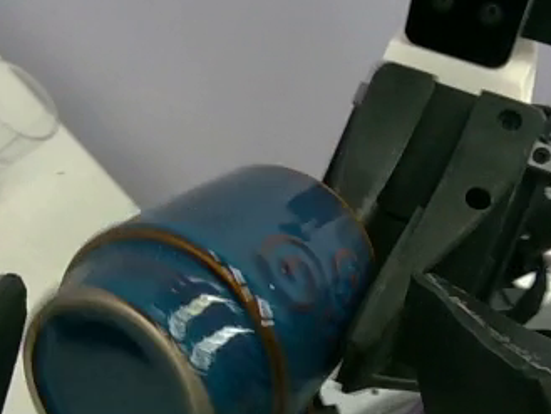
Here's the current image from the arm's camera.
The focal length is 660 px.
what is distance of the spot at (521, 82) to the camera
approximately 24.1 centimeters
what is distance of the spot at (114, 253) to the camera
approximately 13.9 centimeters
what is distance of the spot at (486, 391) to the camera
approximately 10.2 centimeters
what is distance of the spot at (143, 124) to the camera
approximately 77.3 centimeters
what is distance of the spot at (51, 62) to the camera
approximately 75.5 centimeters
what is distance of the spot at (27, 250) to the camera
approximately 56.9 centimeters
